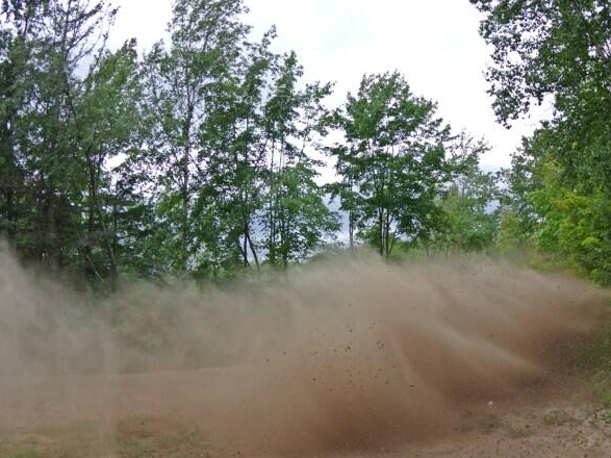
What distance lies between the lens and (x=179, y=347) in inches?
900

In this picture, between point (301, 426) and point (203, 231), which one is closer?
point (301, 426)

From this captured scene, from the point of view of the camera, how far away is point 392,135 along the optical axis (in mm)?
29623

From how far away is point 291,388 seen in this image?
13.2 m

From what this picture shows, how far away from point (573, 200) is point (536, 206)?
2565 mm

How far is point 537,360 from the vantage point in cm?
1518

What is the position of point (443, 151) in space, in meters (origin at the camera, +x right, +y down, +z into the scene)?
(6.88, -3.84, 29.75)

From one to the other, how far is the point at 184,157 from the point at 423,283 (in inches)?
568

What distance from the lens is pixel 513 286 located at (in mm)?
18923

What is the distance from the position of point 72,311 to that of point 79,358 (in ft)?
8.02

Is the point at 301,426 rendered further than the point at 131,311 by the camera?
No

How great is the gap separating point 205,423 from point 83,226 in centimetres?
1861

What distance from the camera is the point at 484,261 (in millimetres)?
22327

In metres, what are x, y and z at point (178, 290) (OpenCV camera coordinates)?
(-5.29, 2.59, 25.10)

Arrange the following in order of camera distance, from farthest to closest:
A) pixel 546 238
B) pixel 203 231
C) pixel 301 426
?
pixel 203 231
pixel 546 238
pixel 301 426

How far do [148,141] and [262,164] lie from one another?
5278 mm

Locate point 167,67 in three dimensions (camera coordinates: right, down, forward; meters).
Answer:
(-6.22, -7.27, 27.32)

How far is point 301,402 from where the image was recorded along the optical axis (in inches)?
498

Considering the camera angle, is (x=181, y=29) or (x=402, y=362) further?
(x=181, y=29)

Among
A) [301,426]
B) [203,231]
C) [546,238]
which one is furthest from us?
[203,231]

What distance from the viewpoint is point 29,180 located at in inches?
1098

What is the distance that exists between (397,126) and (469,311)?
1481cm

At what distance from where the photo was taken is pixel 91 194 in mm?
27243
